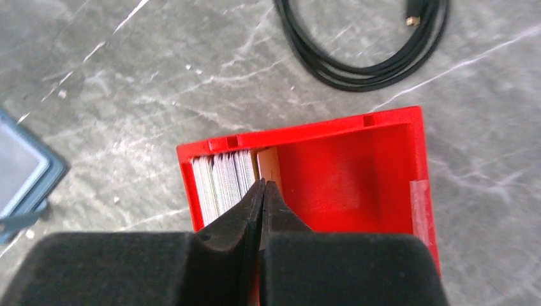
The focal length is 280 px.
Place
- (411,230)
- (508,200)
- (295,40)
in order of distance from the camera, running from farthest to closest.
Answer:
(508,200), (295,40), (411,230)

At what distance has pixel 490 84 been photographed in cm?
25.0

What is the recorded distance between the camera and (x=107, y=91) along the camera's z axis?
0.26 metres

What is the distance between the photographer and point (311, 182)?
259mm

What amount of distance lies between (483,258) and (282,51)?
27.6 centimetres

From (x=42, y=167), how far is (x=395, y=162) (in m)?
0.31

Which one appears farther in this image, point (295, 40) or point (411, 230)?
point (295, 40)

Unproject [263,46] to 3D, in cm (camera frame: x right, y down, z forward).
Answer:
(-1.1, -9.5, 25.0)

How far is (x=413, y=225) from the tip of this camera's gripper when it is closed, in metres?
0.11

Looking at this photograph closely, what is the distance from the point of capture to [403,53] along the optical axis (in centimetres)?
23.8

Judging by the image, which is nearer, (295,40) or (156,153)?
(295,40)

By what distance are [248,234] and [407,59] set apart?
0.754 ft

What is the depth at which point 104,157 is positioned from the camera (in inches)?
10.30

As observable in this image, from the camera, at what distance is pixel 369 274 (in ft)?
0.10

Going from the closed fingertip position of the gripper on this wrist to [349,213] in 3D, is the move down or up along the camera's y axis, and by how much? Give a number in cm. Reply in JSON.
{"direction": "down", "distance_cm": 4.0}

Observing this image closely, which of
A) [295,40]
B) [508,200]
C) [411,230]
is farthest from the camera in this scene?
[508,200]

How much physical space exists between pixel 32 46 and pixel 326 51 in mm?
271

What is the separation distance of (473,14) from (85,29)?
352 mm

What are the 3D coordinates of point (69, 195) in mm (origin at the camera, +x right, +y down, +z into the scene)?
(-200, 42, 266)

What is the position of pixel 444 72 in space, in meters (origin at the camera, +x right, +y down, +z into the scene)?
(0.154, -0.072, 0.250)

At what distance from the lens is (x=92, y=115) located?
25.8cm

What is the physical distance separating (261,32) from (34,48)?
0.21 m

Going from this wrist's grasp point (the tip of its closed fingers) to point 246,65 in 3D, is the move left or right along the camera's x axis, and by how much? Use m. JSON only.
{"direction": "left", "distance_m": 0.021}

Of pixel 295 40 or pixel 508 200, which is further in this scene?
pixel 508 200

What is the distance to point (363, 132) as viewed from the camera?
0.26 m

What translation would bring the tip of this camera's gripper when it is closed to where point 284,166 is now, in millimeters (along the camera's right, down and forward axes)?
(14, -5, 110)

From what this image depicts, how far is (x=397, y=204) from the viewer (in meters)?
0.22
